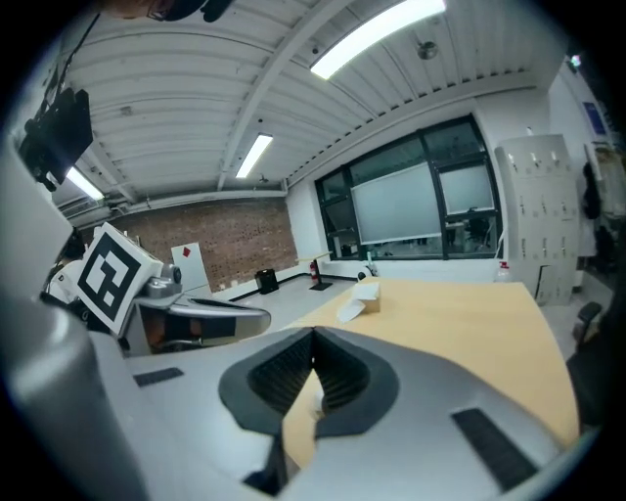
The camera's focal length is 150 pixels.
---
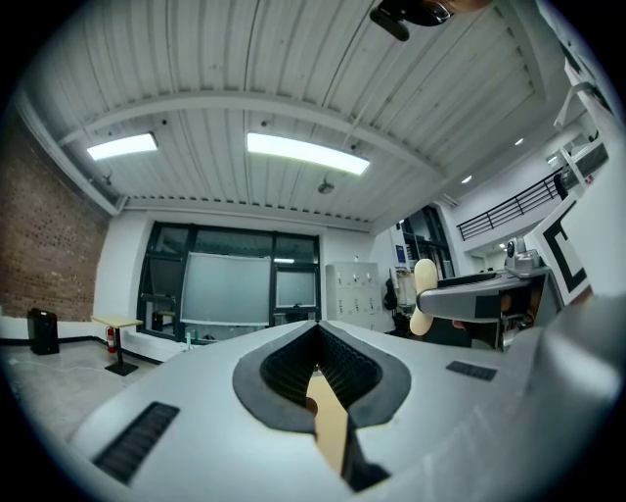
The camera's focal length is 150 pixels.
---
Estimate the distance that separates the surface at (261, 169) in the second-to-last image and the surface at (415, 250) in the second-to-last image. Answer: 3.54 m
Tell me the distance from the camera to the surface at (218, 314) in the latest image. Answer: 2.13 m
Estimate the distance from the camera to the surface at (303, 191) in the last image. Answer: 2.25 m
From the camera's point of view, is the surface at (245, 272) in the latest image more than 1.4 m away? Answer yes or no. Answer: yes
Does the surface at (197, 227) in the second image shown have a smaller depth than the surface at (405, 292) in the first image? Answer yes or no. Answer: no
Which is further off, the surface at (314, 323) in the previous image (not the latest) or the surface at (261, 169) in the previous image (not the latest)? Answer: the surface at (261, 169) in the previous image (not the latest)
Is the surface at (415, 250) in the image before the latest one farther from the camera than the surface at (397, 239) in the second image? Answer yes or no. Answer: no
